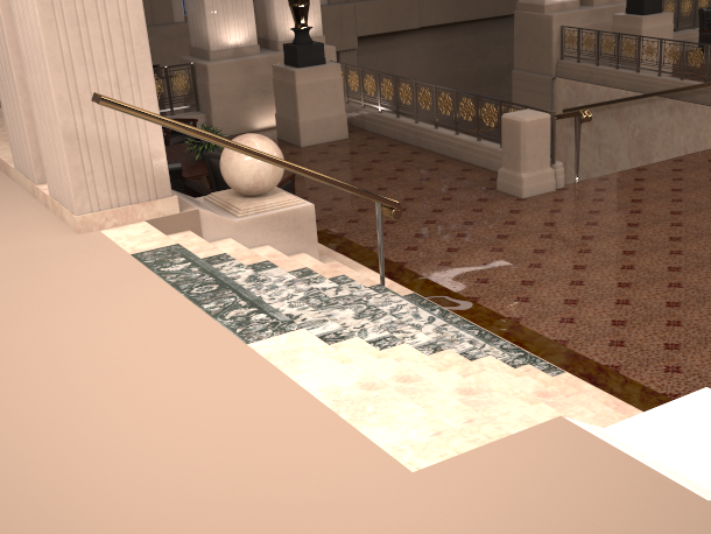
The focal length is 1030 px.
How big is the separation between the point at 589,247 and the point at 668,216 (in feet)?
3.90

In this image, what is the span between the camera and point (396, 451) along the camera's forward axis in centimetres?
416

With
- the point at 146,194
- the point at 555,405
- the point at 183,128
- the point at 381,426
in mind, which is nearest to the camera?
the point at 381,426

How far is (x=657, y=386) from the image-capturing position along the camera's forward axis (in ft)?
21.6

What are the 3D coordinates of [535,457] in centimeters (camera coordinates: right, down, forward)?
(72, 76, 404)

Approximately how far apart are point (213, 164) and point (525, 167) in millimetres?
3187

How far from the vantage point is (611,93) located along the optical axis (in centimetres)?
1586

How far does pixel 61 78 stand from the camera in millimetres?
6971

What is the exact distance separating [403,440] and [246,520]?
2.63 feet

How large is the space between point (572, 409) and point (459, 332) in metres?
1.54

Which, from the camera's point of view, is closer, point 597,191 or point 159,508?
point 159,508

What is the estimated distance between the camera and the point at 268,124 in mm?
14617

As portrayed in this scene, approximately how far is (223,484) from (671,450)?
190cm

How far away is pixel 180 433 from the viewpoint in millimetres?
4452

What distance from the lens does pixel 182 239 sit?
7466 mm

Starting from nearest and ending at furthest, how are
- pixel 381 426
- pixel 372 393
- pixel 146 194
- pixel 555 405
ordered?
pixel 381 426
pixel 372 393
pixel 555 405
pixel 146 194

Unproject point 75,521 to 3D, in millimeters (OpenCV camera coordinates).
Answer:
(-1056, 960, 3853)

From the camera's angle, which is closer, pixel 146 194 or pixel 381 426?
pixel 381 426

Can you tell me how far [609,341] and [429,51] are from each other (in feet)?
58.6

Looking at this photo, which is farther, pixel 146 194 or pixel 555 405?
pixel 146 194

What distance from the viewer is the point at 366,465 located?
4.08m

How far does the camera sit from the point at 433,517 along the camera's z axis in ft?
12.1

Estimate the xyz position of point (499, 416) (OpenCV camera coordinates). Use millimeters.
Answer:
(699, 727, 4921)
